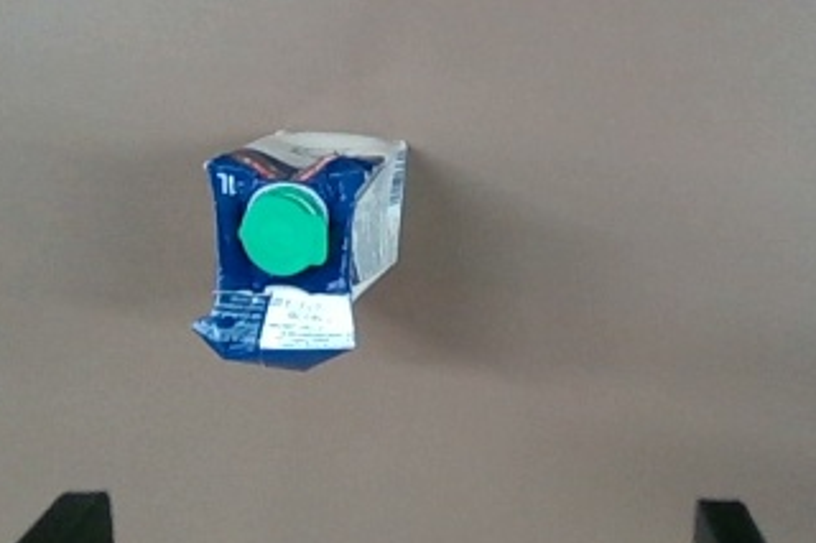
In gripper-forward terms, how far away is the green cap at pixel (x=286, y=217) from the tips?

0.201 meters

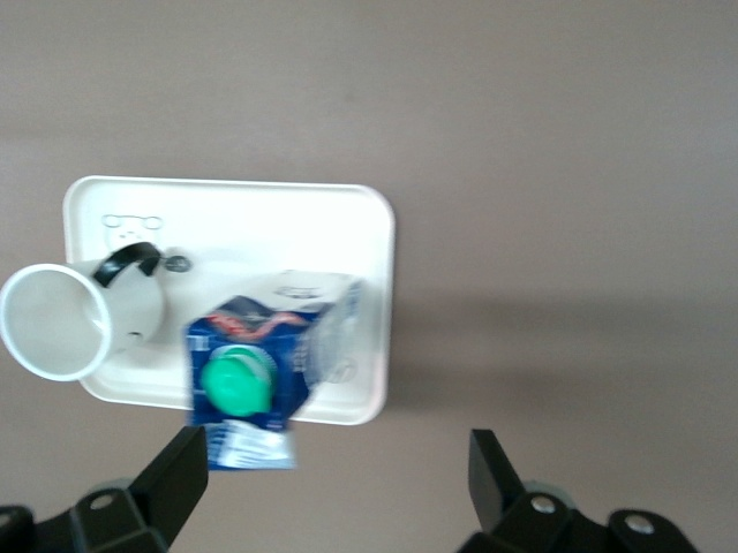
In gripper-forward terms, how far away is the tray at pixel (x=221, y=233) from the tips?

0.260 meters

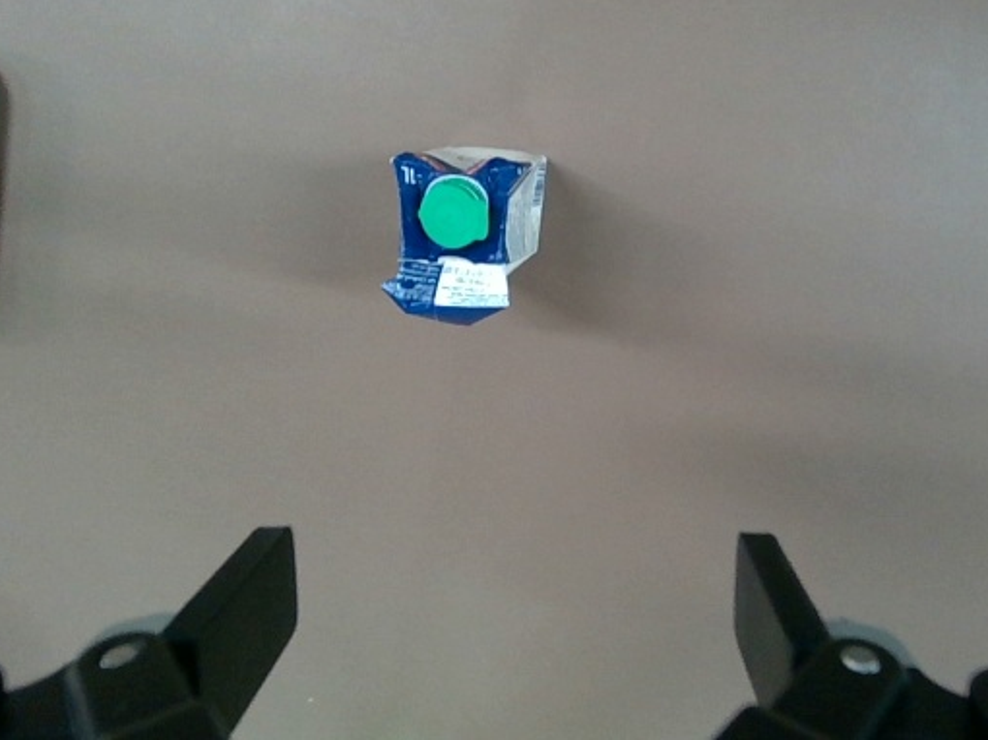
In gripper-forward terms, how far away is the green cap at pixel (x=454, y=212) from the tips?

0.192 meters

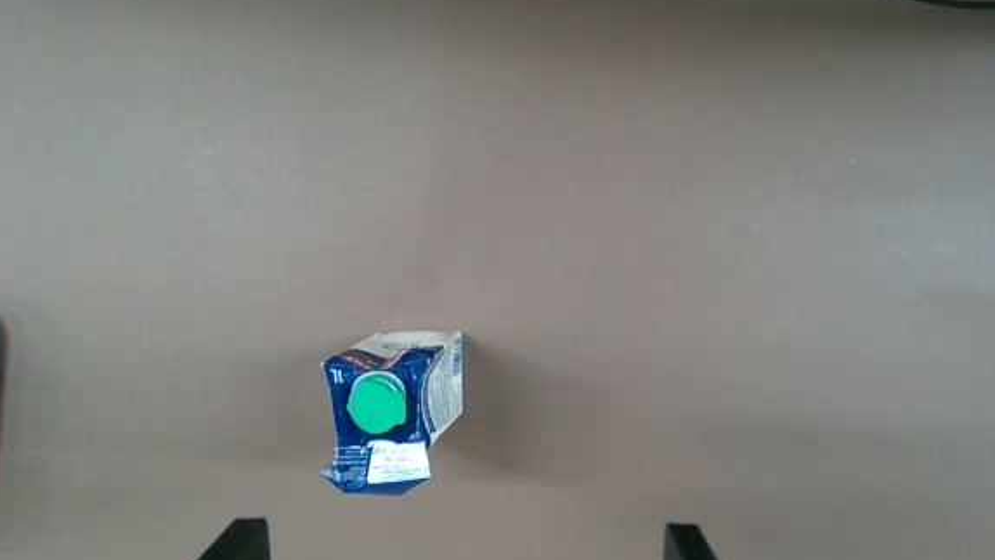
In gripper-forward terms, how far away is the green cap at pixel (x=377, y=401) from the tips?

0.206 meters

